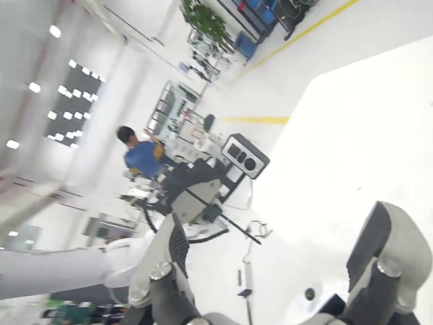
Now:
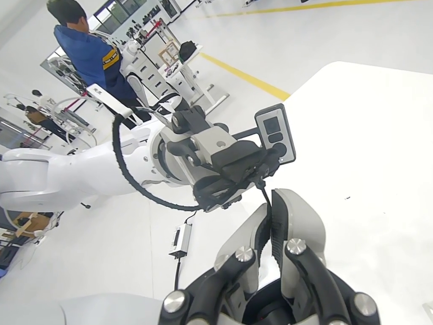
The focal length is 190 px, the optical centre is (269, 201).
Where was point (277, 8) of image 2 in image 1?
[268, 56]
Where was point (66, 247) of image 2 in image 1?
hidden
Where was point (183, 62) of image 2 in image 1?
[208, 132]
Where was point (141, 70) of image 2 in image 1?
[182, 151]
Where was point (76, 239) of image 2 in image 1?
hidden
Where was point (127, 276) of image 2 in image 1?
hidden
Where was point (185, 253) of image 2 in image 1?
[251, 290]
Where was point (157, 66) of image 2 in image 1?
[192, 143]
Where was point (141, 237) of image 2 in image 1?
[212, 284]
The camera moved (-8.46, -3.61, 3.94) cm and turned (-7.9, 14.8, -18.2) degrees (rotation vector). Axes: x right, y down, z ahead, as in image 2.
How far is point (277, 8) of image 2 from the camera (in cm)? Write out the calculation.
Match in image 1: (268, 56)
Lens distortion: small
Corrected for the turn = (268, 56) rotated by (7.9, -14.8, 18.2) degrees = (272, 9)
Shift in x = 272 - 277 = -5 px, too small to triangulate
Depth by eye: about 334.3 cm
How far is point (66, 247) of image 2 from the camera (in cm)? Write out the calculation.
Match in image 1: hidden, so can't triangulate
Depth by eye: about 273.9 cm
